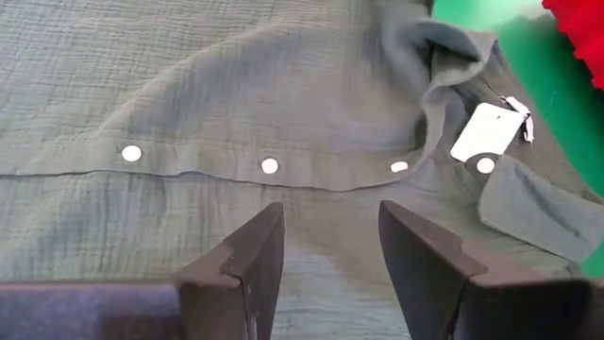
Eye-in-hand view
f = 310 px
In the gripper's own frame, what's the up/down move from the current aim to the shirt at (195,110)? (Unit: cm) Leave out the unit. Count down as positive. -1.5
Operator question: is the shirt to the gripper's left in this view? yes
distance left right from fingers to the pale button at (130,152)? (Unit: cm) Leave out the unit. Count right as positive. -13.2
